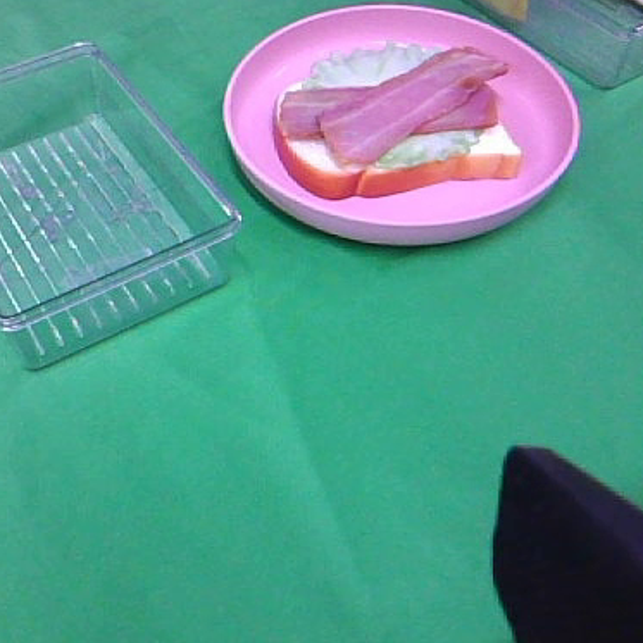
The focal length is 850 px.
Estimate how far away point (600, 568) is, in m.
0.09
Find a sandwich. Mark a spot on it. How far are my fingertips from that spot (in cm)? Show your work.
Where the fingertips would meet: at (223, 511), depth ≈ 12.1 cm
Sandwich: at (390, 119), depth ≈ 50.7 cm
Forward = object depth − fingertip depth = 50.7 − 12.1 = 38.6 cm
Right of the fingertips ≈ 9.9 cm
Down from the fingertips ≈ -13.2 cm
Distance = √(forward² + right² + down²) = √(38.6² + 9.9² + (-13.2)²) = 42.0 cm
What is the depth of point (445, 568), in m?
0.36
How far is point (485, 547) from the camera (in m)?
0.37
